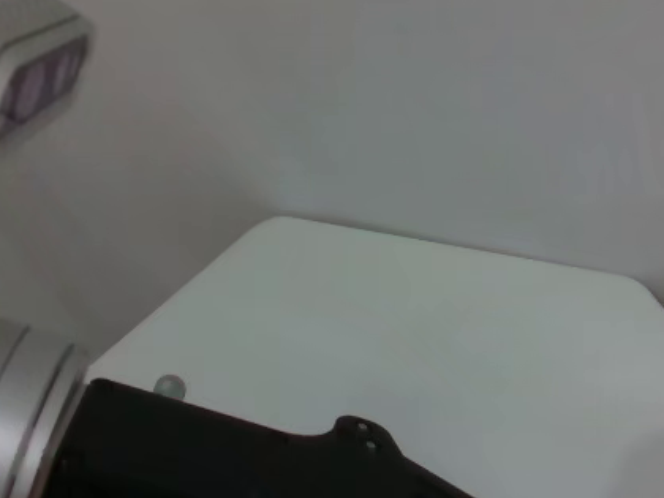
Tell me if pixel x=130, y=282 is farther away than pixel x=460, y=274.
A: No B: Yes
-> B
What's the distance from my viewpoint to pixel x=128, y=280?
A: 0.982 m B: 1.469 m
-> A
So how far away from us is pixel x=607, y=75 in this picture?
A: 0.271 m B: 0.438 m
-> B
